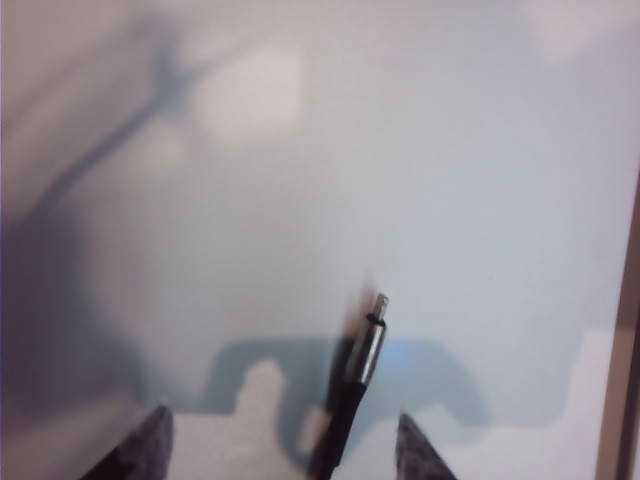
Input: Range to pixel <232, 31>?
Output: 129 millimetres
Input: From this vantage point, how far off is pixel <502, 66>?
Output: 131 millimetres
Input: So how far is pixel <548, 192> from pixel <502, 66>?
Output: 39 millimetres
Input: Please compute the straight-line distance between pixel <243, 234> and pixel <257, 455>.
Output: 67 millimetres
